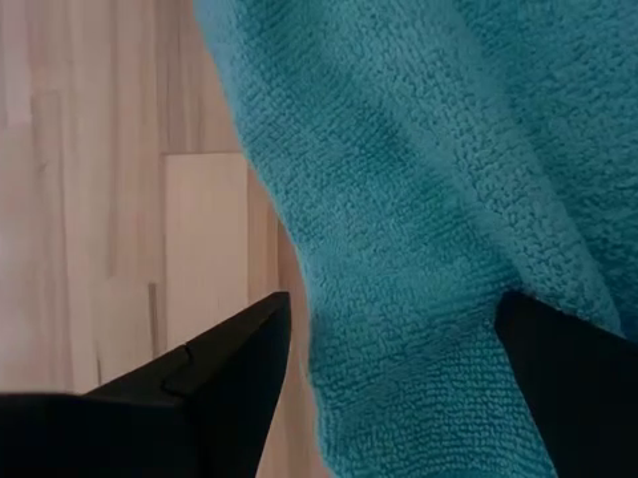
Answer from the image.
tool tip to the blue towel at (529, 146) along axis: 5 millimetres
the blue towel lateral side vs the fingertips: Right
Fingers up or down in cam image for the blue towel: Up
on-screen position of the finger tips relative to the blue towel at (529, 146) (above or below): Below
